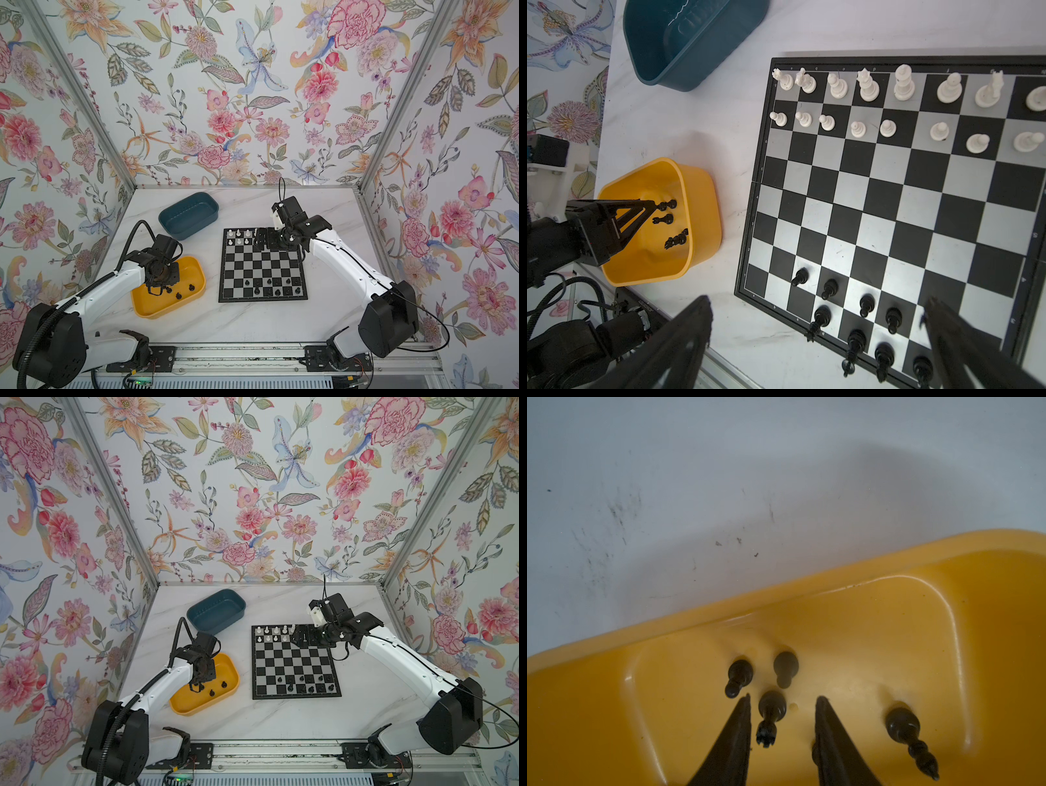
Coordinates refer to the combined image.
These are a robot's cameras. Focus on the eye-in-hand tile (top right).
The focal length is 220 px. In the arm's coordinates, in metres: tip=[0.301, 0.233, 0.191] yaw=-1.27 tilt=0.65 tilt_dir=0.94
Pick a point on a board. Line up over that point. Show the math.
Board: at (883, 208)
Going straight down, the gripper lands at: (873, 238)
Gap right in the picture: about 0.011 m
Gap up in the picture: about 0.031 m
Picture right, in the arm's axes = (cos(yaw), sin(yaw)) = (cos(-1.27), sin(-1.27)) = (0.296, -0.955)
Picture up, in the arm's axes = (-sin(yaw), cos(yaw)) = (0.955, 0.296)
Move = gap right * picture right + gap up * picture up = 0.011 * (0.296, -0.955) + 0.031 * (0.955, 0.296) = (0.033, -0.001) m
Target = tip + move = (0.301, 0.233) + (0.033, -0.001) = (0.334, 0.232) m
Length of the move = sqrt(0.033^2 + (-0.001)^2) = 0.033 m
Already lined up (within 0.02 m)? 0.033 >= 0.02, so no
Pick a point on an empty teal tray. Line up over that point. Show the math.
Empty teal tray: at (647, 67)
Going straight down, the gripper lands at: (873, 238)
Gap right in the picture: about -0.354 m
Gap up in the picture: about 0.241 m
Picture right, in the arm's axes = (cos(yaw), sin(yaw)) = (cos(-1.27), sin(-1.27)) = (0.296, -0.955)
Picture up, in the arm's axes = (-sin(yaw), cos(yaw)) = (0.955, 0.296)
Move = gap right * picture right + gap up * picture up = -0.354 * (0.296, -0.955) + 0.241 * (0.955, 0.296) = (0.125, 0.409) m
Target = tip + move = (0.301, 0.233) + (0.125, 0.409) = (0.426, 0.642) m
Length of the move = sqrt(0.125^2 + 0.409^2) = 0.428 m
Already lined up (within 0.02 m)? 0.428 >= 0.02, so no
